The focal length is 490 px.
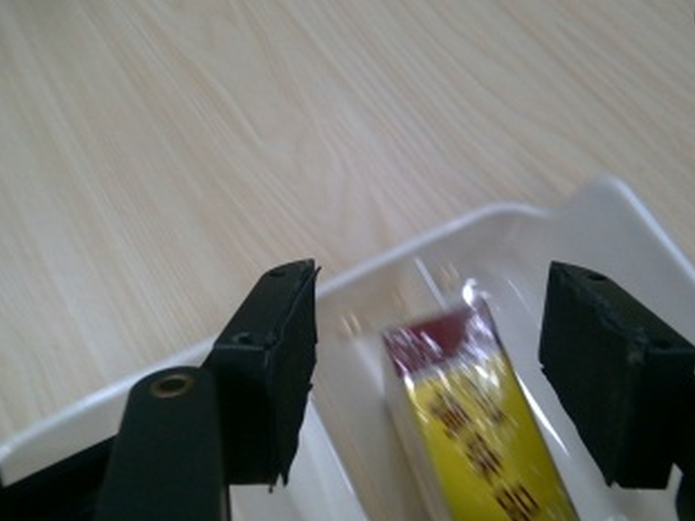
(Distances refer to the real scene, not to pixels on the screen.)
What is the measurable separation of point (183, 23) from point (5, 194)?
5.50 inches

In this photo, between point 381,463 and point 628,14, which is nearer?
point 381,463

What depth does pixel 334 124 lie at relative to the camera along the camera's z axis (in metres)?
0.271

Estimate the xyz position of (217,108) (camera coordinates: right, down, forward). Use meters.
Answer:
(-0.072, -0.085, 0.278)

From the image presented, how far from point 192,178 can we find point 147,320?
3.03 inches

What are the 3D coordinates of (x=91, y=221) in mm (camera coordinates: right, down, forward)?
(-129, -20, 256)

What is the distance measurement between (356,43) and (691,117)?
20.0 cm

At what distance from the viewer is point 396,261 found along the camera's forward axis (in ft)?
0.781

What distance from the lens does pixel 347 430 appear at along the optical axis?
0.698 feet

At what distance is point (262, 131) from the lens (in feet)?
0.891

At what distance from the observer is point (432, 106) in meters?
0.273

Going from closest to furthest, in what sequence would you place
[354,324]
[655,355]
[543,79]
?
1. [655,355]
2. [354,324]
3. [543,79]

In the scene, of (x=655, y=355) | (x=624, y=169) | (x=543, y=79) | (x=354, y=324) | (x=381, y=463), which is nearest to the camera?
(x=655, y=355)

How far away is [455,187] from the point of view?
255 mm

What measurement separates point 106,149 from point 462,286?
0.202 m

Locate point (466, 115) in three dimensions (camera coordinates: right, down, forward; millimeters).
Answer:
(67, -82, 271)

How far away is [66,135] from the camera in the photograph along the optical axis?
27.6 cm

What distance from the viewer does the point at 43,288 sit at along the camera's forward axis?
24.4 centimetres

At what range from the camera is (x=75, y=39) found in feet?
0.989

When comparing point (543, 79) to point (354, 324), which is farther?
point (543, 79)

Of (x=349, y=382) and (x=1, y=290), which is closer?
(x=349, y=382)

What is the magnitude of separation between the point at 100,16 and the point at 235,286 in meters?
0.200

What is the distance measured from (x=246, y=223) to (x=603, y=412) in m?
0.203
